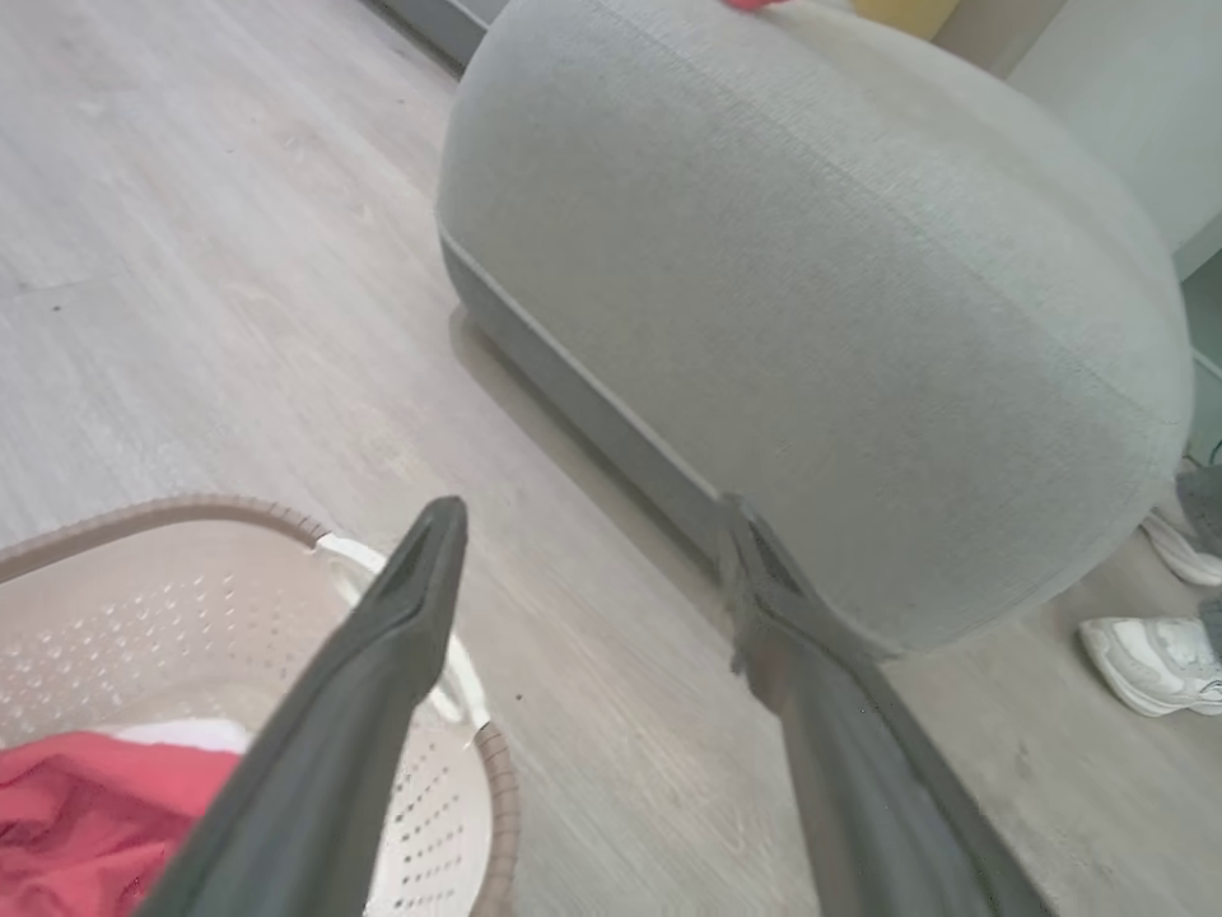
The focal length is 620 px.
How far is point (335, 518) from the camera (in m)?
0.468
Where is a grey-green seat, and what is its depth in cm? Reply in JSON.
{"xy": [817, 293], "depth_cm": 37.8}
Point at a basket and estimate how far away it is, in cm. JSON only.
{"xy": [52, 599], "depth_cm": 25.8}
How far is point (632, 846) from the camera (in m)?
0.405
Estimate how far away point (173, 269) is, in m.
0.560
